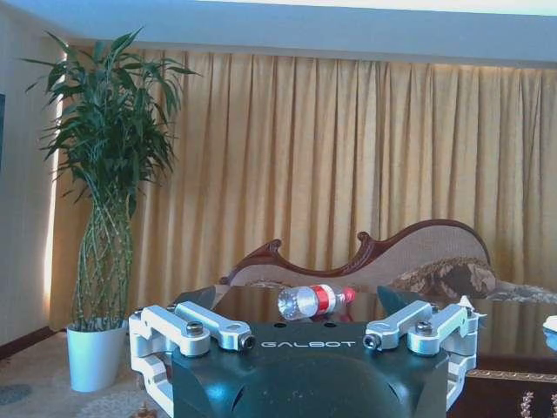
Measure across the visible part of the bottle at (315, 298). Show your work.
Physical size ~ 5.9 cm
Opposite edges: (314, 286), (318, 314)
Apparent size = sqrt((318 - 314)**2 + (314 - 286)**2) = 28 px
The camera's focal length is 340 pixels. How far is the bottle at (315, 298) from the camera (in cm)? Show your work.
Depth = focal length * physical size / apparent size = 340 * 5.9 / 28 = 71.6 cm
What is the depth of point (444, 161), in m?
2.695
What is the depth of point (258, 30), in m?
2.241
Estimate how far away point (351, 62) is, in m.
2.709
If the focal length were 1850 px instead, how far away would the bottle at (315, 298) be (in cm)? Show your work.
Depth = focal length * physical size / apparent size = 1850 * 5.9 / 28 = 389.8 cm
